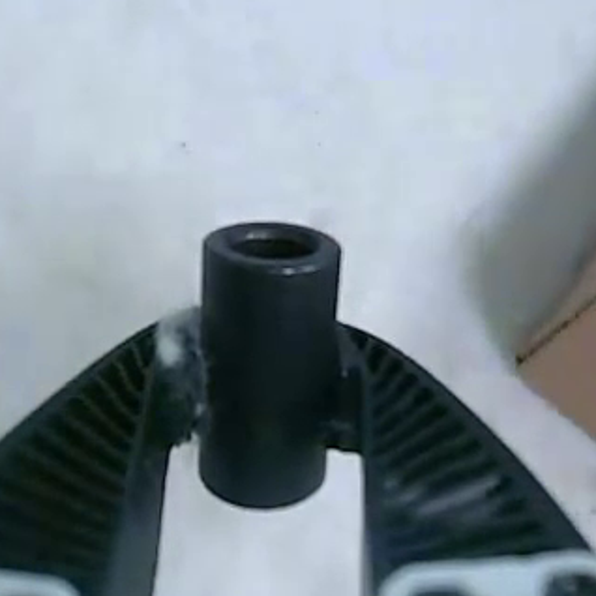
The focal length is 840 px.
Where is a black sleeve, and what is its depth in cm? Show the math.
Position in the image: (270, 351)
Opposite edges: (270, 223), (270, 508)
Apparent size = 508 - 223 = 285 px
True size ~ 4.1 cm
Depth = focal length * true size / apparent size = 840 * 4.1 / 285 = 12.1 cm
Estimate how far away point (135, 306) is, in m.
0.19
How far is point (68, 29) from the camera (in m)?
0.23
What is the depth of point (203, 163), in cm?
21.6
